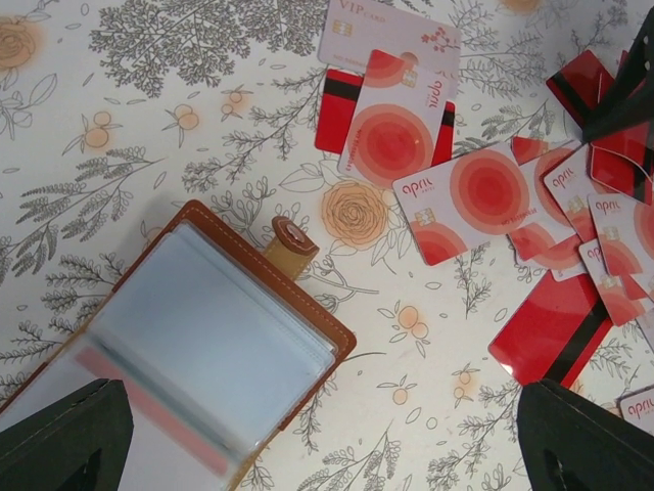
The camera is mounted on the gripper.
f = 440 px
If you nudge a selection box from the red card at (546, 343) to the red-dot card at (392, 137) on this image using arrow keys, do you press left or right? Left.
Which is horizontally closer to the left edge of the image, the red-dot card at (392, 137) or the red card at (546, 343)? The red-dot card.
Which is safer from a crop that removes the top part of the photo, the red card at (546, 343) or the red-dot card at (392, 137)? The red card.
